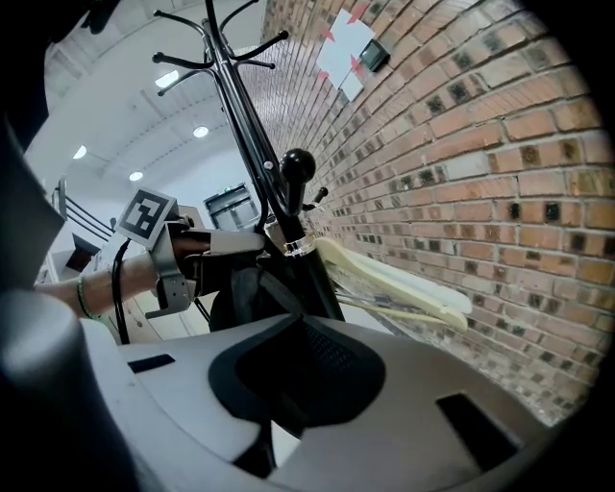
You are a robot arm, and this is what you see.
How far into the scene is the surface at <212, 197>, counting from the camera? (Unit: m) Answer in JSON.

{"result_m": 4.380}

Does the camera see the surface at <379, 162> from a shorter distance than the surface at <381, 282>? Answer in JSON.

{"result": false}

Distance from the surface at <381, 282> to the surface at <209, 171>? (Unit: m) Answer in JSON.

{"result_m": 5.923}

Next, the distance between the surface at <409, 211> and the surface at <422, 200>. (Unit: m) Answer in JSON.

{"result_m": 0.072}

